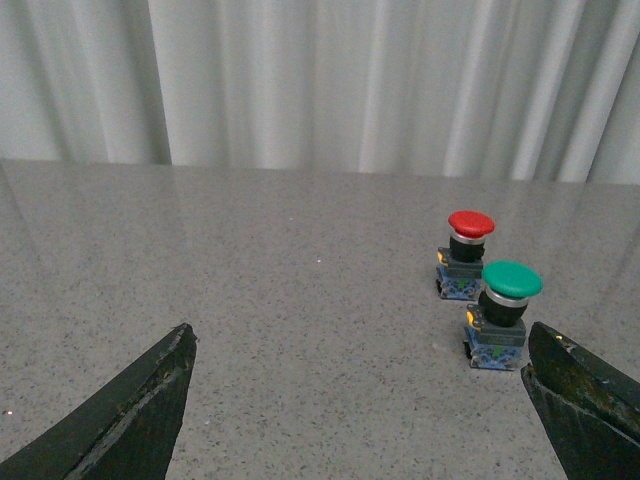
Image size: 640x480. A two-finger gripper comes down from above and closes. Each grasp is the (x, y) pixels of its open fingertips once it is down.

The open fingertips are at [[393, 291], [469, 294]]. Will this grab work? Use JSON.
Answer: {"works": false, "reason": "finger_hits_object"}

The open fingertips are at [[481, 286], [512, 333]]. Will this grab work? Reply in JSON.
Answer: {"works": true}

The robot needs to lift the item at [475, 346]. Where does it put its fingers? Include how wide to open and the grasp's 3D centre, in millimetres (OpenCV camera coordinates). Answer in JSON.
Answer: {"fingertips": [[461, 305], [540, 310]], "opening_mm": 57, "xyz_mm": [129, 44, 284]}

